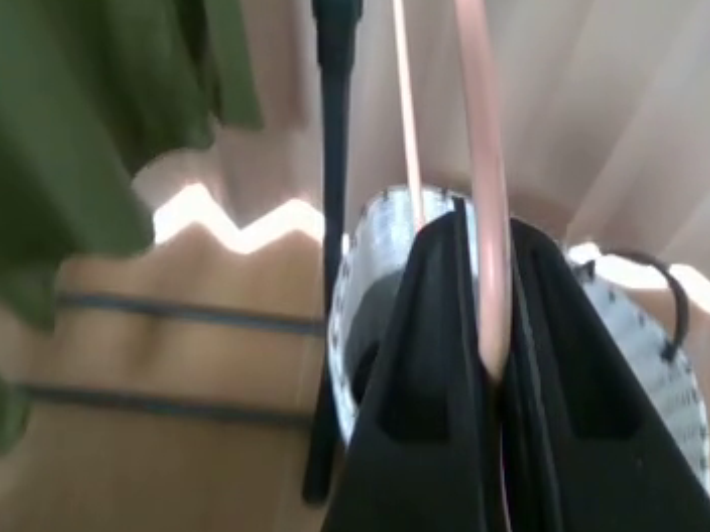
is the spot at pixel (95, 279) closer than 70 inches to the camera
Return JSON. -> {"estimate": true}
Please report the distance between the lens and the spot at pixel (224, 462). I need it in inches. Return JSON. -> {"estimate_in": 41.9}
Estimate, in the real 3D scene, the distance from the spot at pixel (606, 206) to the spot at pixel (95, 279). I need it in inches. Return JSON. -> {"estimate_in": 34.6}
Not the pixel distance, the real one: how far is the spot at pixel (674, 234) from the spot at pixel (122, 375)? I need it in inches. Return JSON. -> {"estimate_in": 38.6}
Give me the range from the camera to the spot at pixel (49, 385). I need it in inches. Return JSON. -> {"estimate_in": 42.7}
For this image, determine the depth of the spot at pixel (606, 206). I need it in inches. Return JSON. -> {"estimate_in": 43.9}
